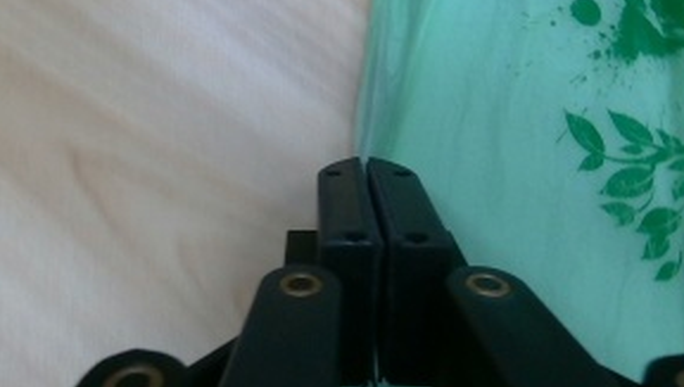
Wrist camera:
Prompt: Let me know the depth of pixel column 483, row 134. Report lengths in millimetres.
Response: 110

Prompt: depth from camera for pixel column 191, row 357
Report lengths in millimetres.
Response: 103

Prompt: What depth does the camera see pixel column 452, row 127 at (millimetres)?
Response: 109

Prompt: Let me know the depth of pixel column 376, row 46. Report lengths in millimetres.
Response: 111

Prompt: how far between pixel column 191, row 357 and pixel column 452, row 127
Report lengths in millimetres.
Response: 71

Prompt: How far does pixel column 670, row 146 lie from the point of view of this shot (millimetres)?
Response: 113

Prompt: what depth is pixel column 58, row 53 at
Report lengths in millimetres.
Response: 115

